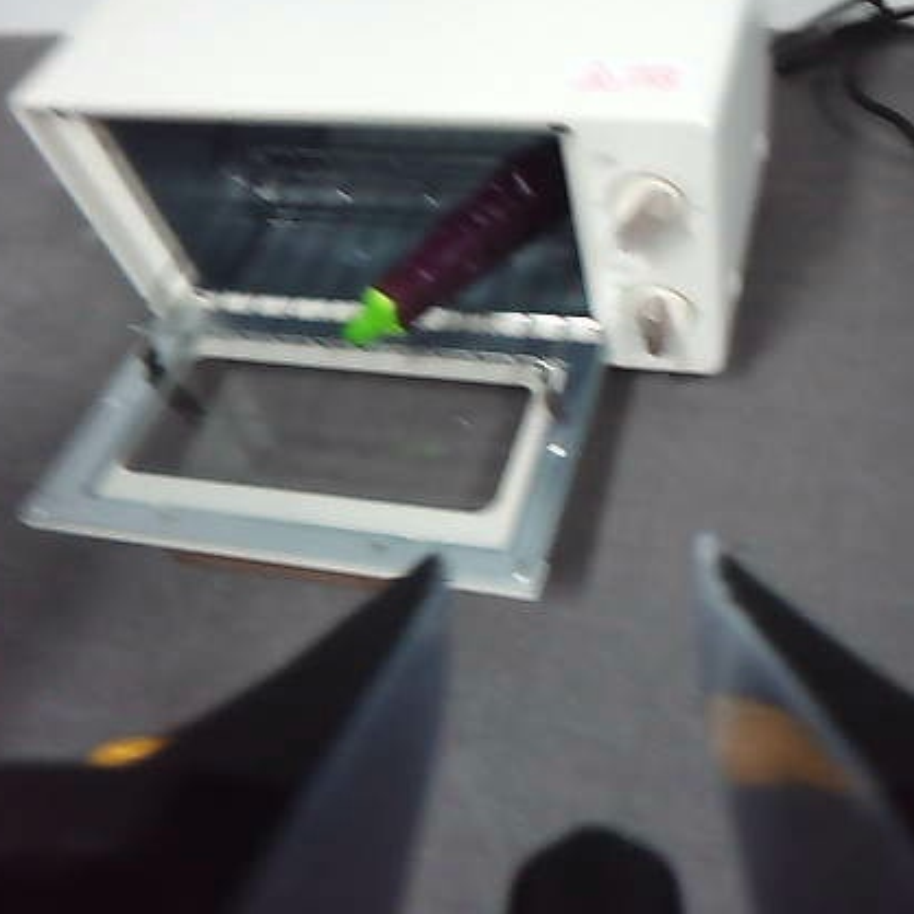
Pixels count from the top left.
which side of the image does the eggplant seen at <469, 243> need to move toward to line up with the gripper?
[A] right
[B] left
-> A
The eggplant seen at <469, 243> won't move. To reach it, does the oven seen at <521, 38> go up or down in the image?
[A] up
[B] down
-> B
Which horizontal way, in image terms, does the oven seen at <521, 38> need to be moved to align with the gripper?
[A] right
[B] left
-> A
